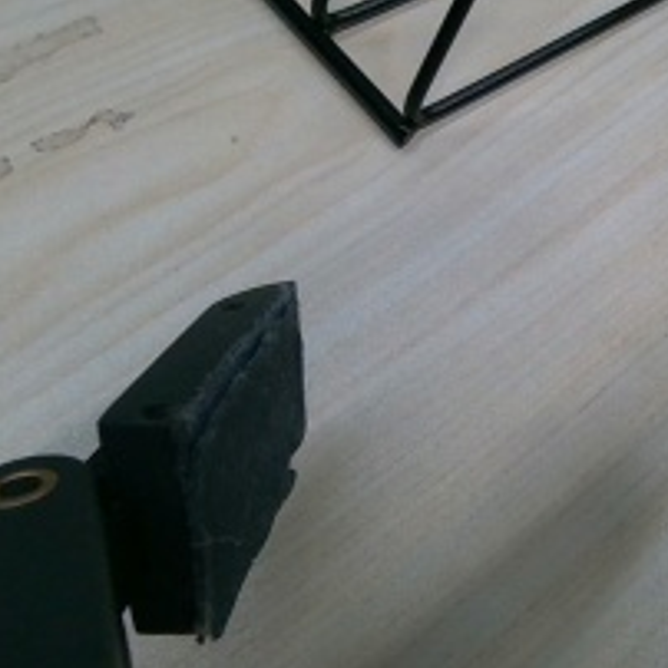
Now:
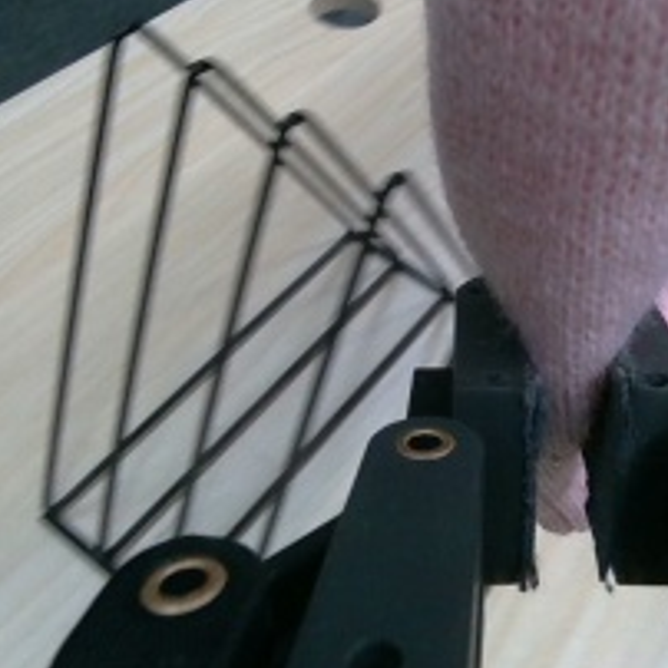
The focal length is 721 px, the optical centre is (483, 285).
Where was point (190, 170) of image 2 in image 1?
out of view
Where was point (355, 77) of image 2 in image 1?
out of view
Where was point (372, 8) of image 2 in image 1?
out of view
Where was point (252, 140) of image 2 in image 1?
out of view
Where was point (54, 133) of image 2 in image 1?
out of view
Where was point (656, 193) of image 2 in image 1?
out of view
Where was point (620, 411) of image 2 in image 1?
on the gripper
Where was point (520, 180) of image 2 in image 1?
out of view
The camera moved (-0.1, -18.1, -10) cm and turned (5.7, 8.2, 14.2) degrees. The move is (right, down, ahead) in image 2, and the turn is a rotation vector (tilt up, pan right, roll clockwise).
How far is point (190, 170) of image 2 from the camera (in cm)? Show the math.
Match in image 1: out of view, so can't triangulate
Depth by eye ≈ 40.6 cm
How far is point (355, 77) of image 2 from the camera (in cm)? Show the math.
Match in image 1: out of view, so can't triangulate
Depth by eye ≈ 46.9 cm
